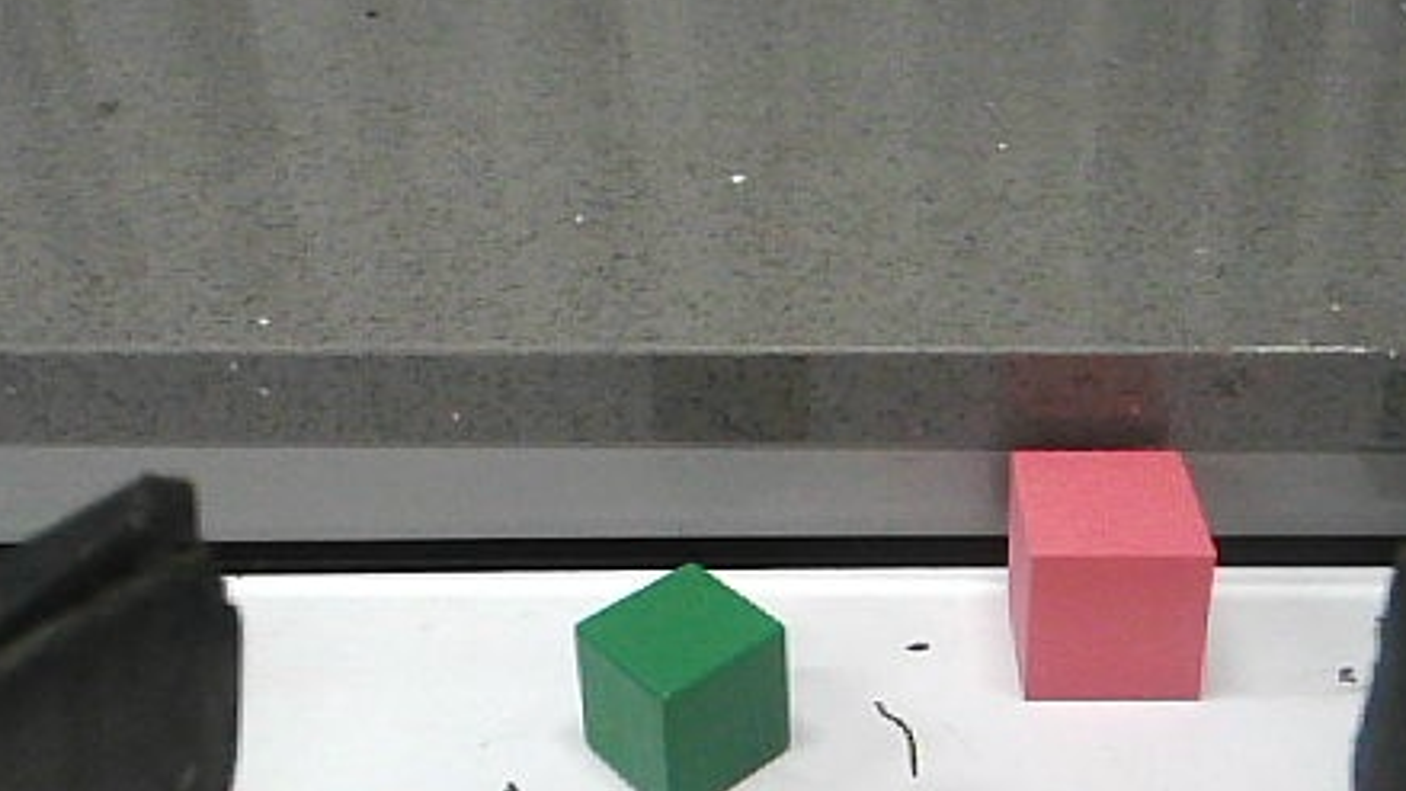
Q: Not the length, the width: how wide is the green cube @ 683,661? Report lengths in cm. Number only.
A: 7.0
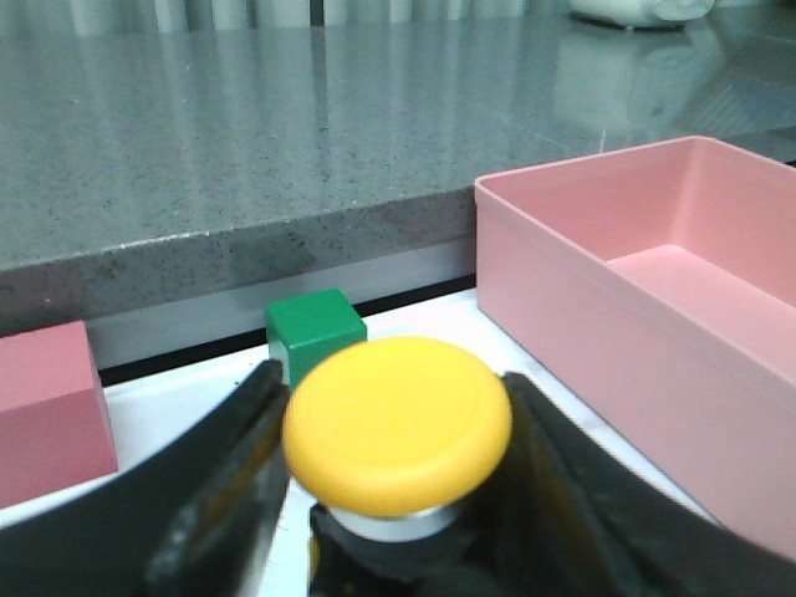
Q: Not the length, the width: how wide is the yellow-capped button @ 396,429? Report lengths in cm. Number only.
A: 3.7
